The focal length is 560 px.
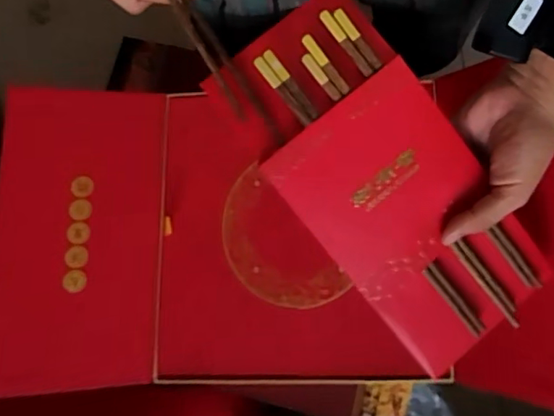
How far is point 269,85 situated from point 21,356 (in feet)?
1.167

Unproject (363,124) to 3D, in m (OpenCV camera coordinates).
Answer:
(0.059, -0.057, 0.365)

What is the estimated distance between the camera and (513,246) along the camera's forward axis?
39.7 centimetres

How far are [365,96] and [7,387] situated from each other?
1.380 ft

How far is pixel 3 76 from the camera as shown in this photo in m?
1.462

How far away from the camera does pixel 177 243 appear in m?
0.600

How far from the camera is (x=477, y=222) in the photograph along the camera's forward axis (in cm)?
36.7

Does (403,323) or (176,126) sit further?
(176,126)

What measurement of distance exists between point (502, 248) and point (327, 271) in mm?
197

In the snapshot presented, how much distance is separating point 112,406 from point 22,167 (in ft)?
0.930

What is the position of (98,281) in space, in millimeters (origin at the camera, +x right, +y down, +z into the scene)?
(-167, 65, 590)

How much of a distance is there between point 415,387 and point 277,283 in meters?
0.196

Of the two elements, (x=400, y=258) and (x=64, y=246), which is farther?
(x=64, y=246)

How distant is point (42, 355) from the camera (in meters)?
0.572

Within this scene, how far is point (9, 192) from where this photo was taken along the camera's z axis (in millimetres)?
575

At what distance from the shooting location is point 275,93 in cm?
37.9

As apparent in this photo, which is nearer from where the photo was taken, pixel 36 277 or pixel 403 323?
pixel 403 323

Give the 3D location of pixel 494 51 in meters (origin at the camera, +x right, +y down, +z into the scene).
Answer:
(0.134, -0.096, 0.318)

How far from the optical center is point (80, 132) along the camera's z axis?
1.941 feet

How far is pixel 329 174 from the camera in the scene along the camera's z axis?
14.69 inches

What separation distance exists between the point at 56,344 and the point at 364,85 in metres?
0.391
